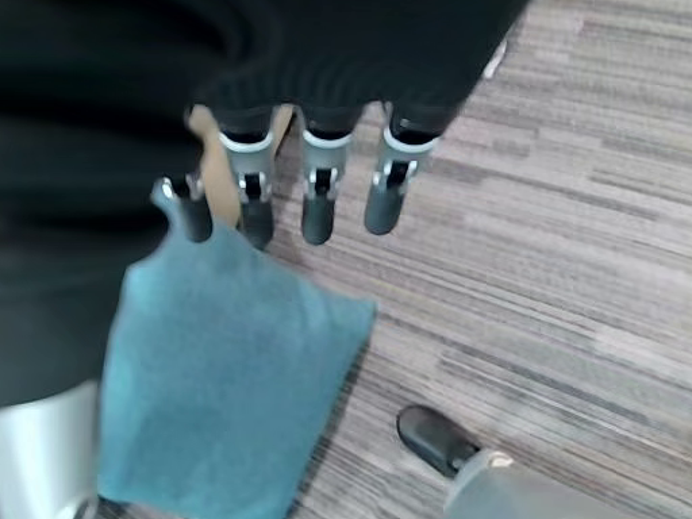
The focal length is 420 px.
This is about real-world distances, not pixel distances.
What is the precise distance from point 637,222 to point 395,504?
0.467 metres

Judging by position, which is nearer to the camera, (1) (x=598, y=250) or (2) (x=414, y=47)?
(2) (x=414, y=47)

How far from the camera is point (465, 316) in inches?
22.87

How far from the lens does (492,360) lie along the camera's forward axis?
55.6 centimetres

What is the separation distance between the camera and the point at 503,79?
71.5cm

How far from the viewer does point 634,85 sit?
0.676 metres

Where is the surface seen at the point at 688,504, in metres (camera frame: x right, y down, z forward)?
(0.366, 0.265, 0.479)

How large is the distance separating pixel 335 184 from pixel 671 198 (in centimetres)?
60.5

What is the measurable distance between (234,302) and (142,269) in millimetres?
89

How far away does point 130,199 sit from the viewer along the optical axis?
0.200ft

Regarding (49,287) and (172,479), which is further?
(172,479)

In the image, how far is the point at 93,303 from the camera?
0.069 meters

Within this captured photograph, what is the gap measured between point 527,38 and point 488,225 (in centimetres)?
32.2

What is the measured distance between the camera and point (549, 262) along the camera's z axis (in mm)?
594

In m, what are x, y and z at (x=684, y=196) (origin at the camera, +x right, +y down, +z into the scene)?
(0.423, -0.076, 0.604)

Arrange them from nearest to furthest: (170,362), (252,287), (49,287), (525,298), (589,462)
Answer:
1. (49,287)
2. (170,362)
3. (252,287)
4. (589,462)
5. (525,298)

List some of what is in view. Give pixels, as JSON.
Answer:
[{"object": "teal cushion", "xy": [219, 375]}]

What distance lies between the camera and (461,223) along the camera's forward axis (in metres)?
0.634
